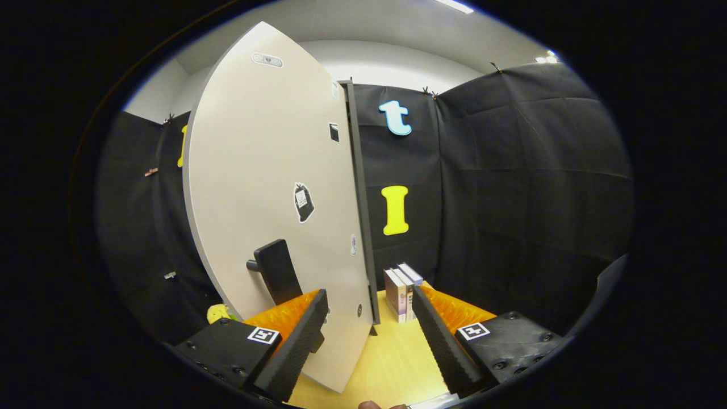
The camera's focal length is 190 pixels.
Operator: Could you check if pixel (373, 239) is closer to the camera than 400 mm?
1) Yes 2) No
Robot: 2)
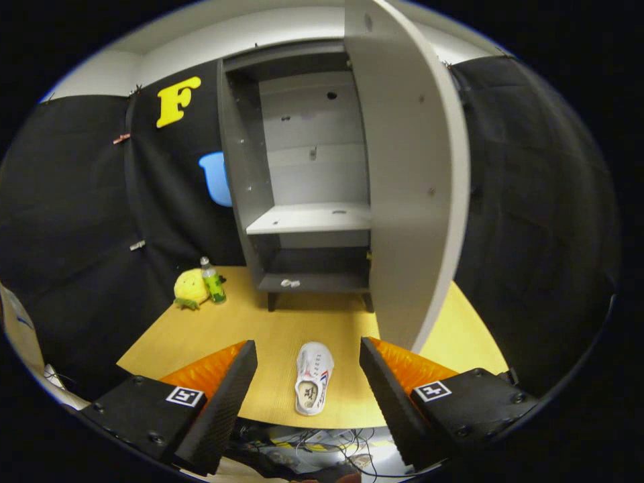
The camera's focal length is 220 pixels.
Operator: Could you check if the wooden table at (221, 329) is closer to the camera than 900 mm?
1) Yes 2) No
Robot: 1)
